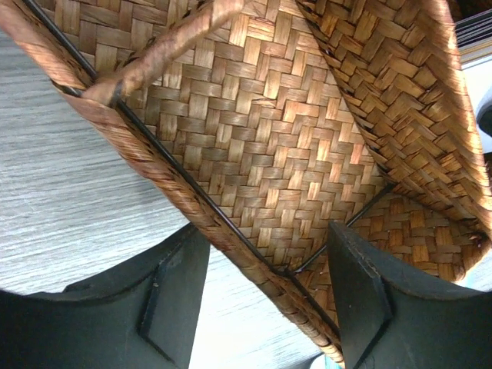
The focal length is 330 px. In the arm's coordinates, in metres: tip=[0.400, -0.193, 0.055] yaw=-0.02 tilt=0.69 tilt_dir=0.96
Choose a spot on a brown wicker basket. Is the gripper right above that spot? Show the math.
Brown wicker basket: at (283, 107)
Going straight down, the gripper lands at: (240, 201)
Error right in the image: about 0.024 m
Error up in the image: about 0.049 m
Image right, in the arm's axes = (cos(yaw), sin(yaw)) = (cos(-0.02), sin(-0.02)) = (1.000, -0.020)
Image up, in the arm's axes = (-sin(yaw), cos(yaw)) = (0.020, 1.000)
Move = error right * image right + error up * image up = 0.024 * (1.000, -0.020) + 0.049 * (0.020, 1.000) = (0.025, 0.049) m
Target = tip + move = (0.400, -0.193) + (0.025, 0.049) = (0.425, -0.144) m
Length of the move = sqrt(0.025^2 + 0.049^2) = 0.055 m
Lined up (within 0.02 m)? 0.055 >= 0.02, so no
